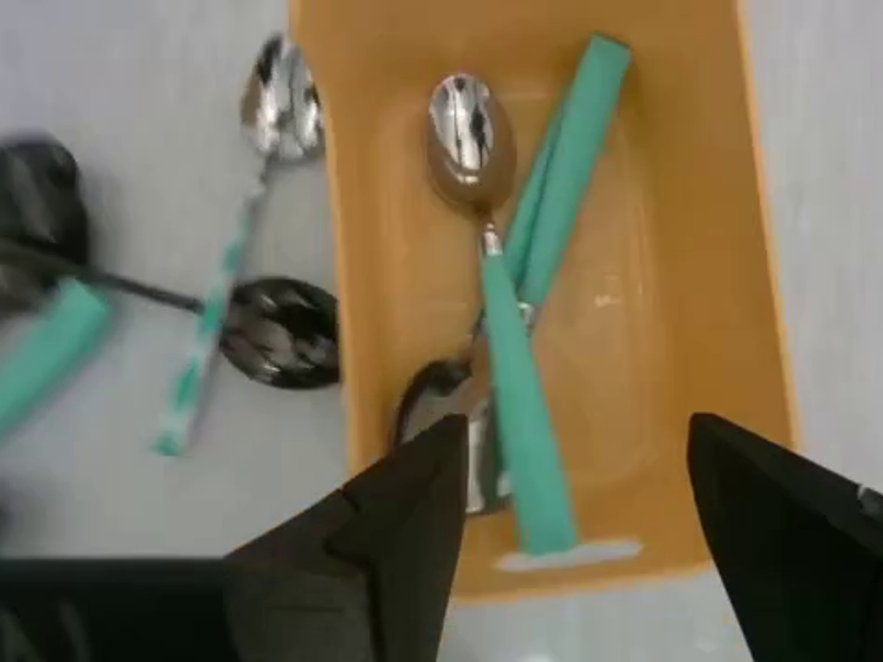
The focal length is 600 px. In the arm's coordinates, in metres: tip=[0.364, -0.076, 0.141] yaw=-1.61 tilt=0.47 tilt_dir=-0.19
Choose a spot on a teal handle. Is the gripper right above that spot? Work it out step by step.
Teal handle: at (543, 508)
Spot straight below the gripper: (528, 418)
Gap right in the image ≈ 0.004 m
Gap up in the image ≈ -0.029 m
Image right, in the arm's axes = (cos(yaw), sin(yaw)) = (cos(-1.61), sin(-1.61)) = (-0.039, -0.999)
Image up, in the arm's axes = (-sin(yaw), cos(yaw)) = (0.999, -0.039)
Move = gap right × image right + gap up × image up = 0.004 × (-0.039, -0.999) + (-0.029) × (0.999, -0.039) = (-0.029, -0.003) m
Target = tip + move = (0.364, -0.076) + (-0.029, -0.003) = (0.335, -0.079) m
Distance to move = √((-0.029)² + (-0.003)²) = 0.029 m
Lined up (within 0.02 m)? 0.029 ≥ 0.02, so no
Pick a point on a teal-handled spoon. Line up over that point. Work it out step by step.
Teal-handled spoon: at (282, 103)
Spot straight below the gripper: (528, 418)
Gap right in the image ≈ -0.097 m
Gap up in the image ≈ 0.124 m
Image right, in the arm's axes = (cos(yaw), sin(yaw)) = (cos(-1.61), sin(-1.61)) = (-0.039, -0.999)
Image up, in the arm's axes = (-sin(yaw), cos(yaw)) = (0.999, -0.039)
Move = gap right × image right + gap up × image up = -0.097 × (-0.039, -0.999) + 0.124 × (0.999, -0.039) = (0.128, 0.092) m
Target = tip + move = (0.364, -0.076) + (0.128, 0.092) = (0.492, 0.016) m
Distance to move = √(0.128² + 0.092²) = 0.158 m
Already lined up (within 0.02 m)? 0.158 ≥ 0.02, so no
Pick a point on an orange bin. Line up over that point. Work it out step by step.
Orange bin: at (657, 339)
Spot straight below the gripper: (528, 418)
Gap right in the image ≈ 0.059 m
Gap up in the image ≈ 0.032 m
Image right, in the arm's axes = (cos(yaw), sin(yaw)) = (cos(-1.61), sin(-1.61)) = (-0.039, -0.999)
Image up, in the arm's axes = (-sin(yaw), cos(yaw)) = (0.999, -0.039)
Move = gap right × image right + gap up × image up = 0.059 × (-0.039, -0.999) + 0.032 × (0.999, -0.039) = (0.030, -0.060) m
Target = tip + move = (0.364, -0.076) + (0.030, -0.060) = (0.394, -0.136) m
Distance to move = √(0.030² + (-0.060)²) = 0.067 m
Already lined up (within 0.02 m)? 0.067 ≥ 0.02, so no
